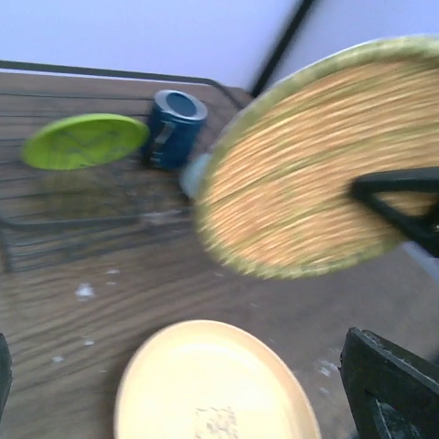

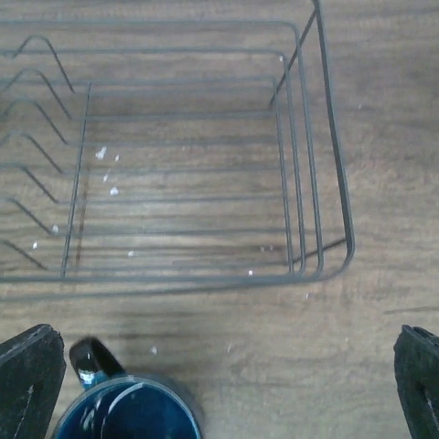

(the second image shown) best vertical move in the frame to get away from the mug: up
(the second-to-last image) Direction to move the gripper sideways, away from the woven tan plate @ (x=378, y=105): left.
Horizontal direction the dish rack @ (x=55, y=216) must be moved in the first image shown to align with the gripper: right.
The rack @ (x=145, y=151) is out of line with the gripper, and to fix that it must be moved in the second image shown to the right.
